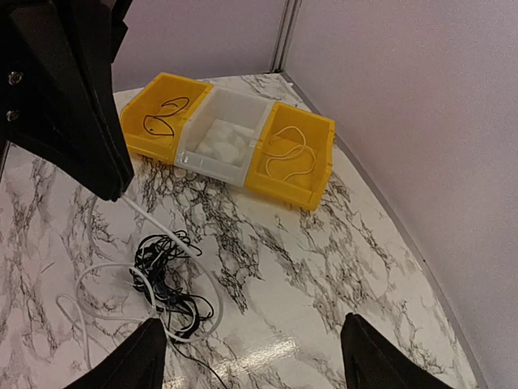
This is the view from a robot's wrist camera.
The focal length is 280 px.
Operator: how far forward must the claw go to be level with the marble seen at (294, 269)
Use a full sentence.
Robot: The forward offset of the marble seen at (294, 269) from the gripper's fingertips along the approach axis is 245 millimetres.
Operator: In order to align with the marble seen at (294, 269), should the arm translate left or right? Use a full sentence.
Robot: For alignment with the marble seen at (294, 269), the direction of travel is right.
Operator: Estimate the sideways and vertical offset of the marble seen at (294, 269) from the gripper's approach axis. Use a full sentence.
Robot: To line the gripper up with the marble seen at (294, 269) in its own frame, it should move 61 millimetres to the right and 187 millimetres down.
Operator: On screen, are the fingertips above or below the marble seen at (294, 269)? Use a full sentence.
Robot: The fingertips appear below the marble seen at (294, 269) in the frame.
